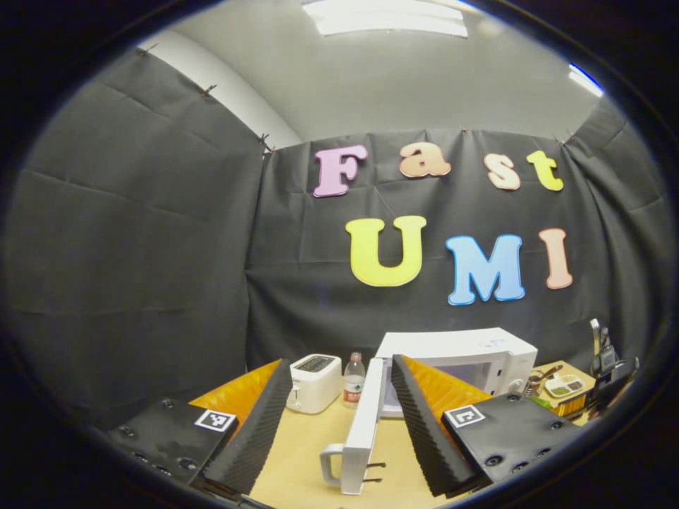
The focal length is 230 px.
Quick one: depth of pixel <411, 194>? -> 98.0 centimeters.
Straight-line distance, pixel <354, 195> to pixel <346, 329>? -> 70.3 centimeters.
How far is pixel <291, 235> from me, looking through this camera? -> 105.7 centimeters.
